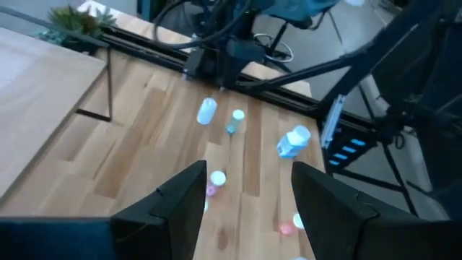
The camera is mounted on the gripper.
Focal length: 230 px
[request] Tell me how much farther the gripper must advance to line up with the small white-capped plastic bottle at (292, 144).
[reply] approximately 401 millimetres
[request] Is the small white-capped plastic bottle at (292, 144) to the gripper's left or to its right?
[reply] right
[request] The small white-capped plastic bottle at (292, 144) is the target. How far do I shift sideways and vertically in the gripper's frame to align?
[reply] right: 127 millimetres, down: 154 millimetres
